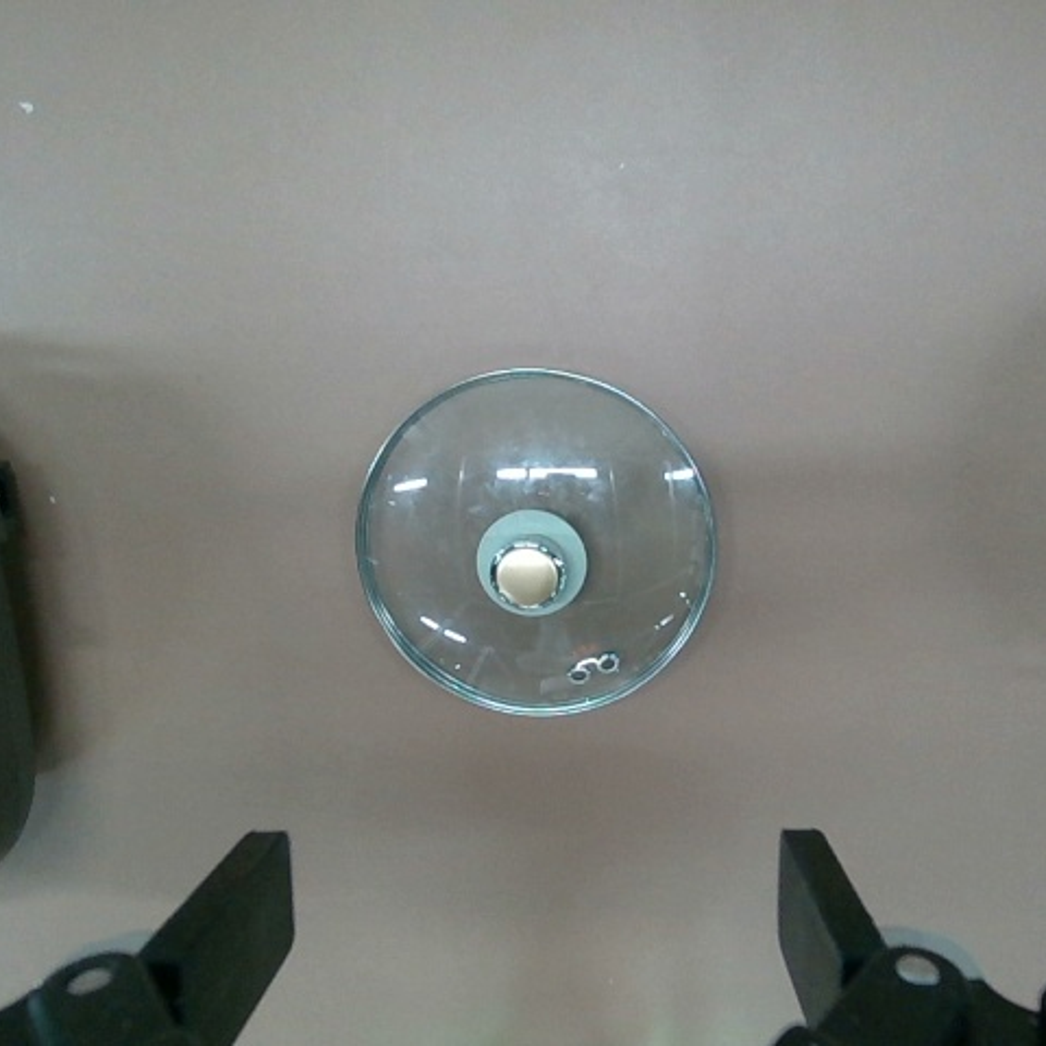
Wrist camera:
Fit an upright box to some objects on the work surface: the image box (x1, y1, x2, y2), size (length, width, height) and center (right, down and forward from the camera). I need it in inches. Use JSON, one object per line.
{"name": "glass pot lid", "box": [357, 368, 715, 715], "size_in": [9.2, 9.1, 2.4], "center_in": [0.2, 1.0, 21.3]}

